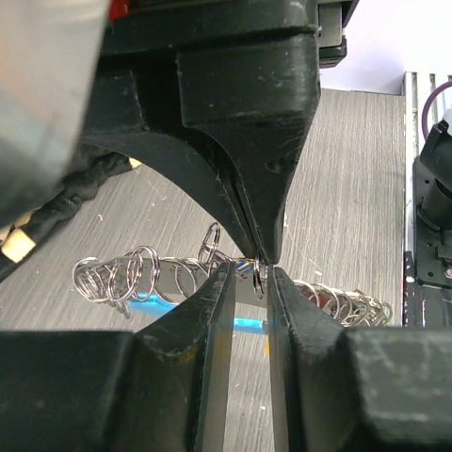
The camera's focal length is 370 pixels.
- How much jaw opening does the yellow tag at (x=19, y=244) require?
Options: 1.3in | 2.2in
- 1.3in
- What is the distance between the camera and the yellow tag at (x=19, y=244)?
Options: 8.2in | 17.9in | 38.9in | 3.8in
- 17.9in
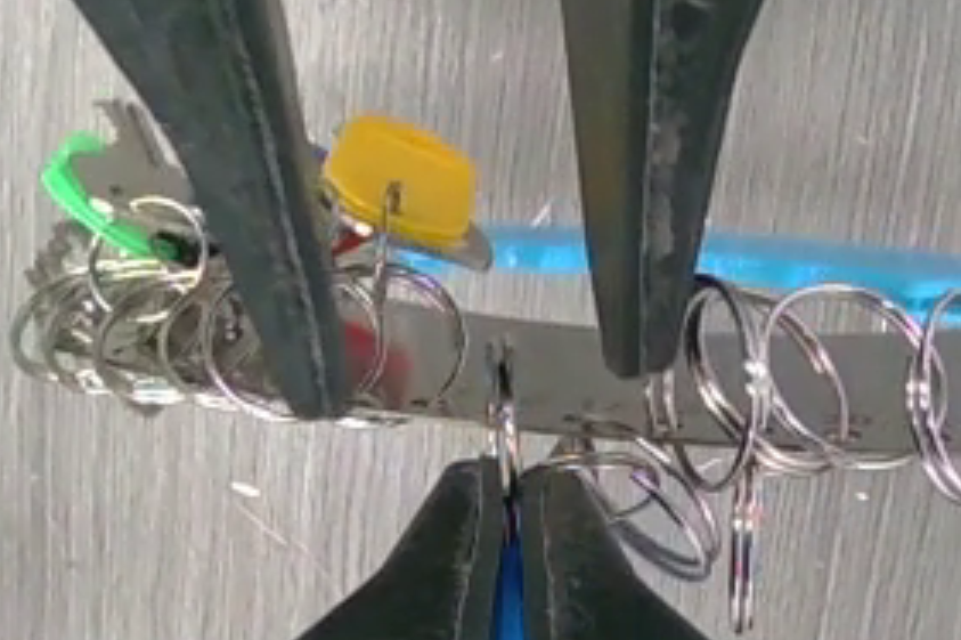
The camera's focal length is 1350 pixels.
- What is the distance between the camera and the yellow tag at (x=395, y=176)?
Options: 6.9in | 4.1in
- 6.9in
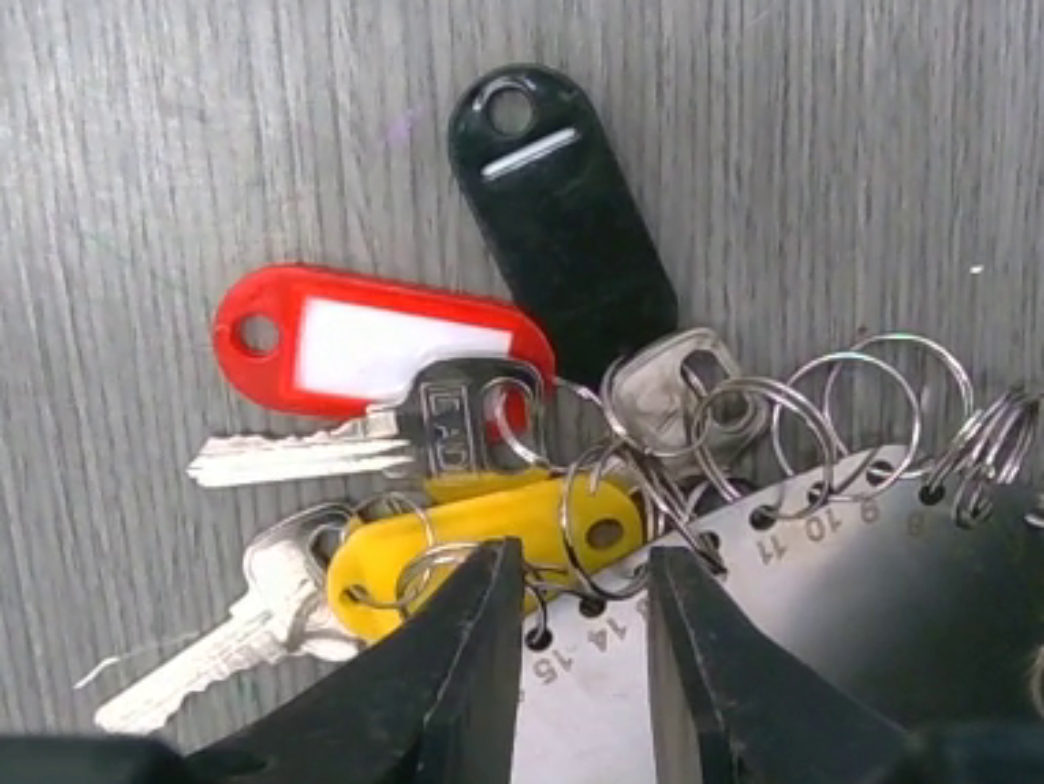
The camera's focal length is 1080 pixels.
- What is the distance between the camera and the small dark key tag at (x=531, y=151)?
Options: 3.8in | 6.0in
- 6.0in
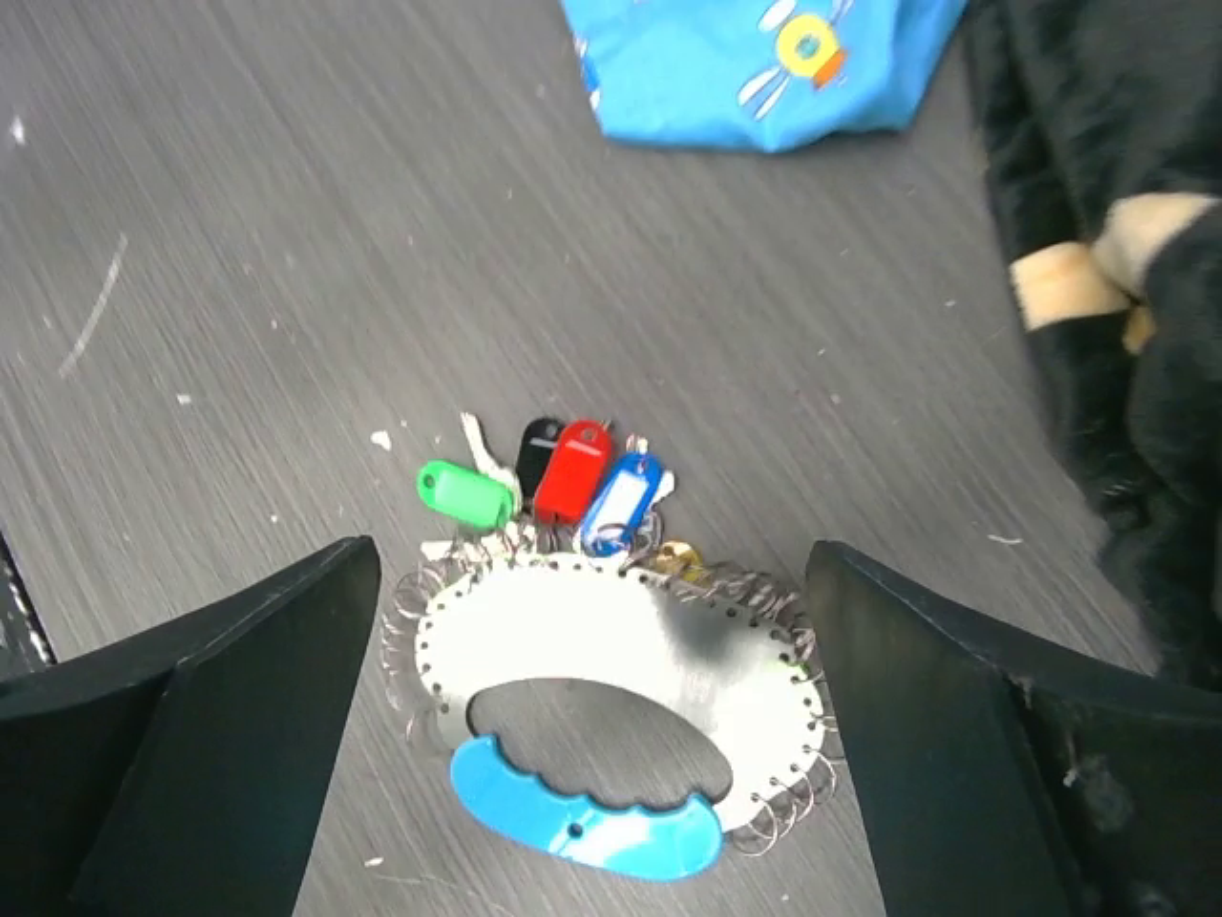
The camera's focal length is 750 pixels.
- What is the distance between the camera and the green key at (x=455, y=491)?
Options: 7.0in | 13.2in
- 13.2in
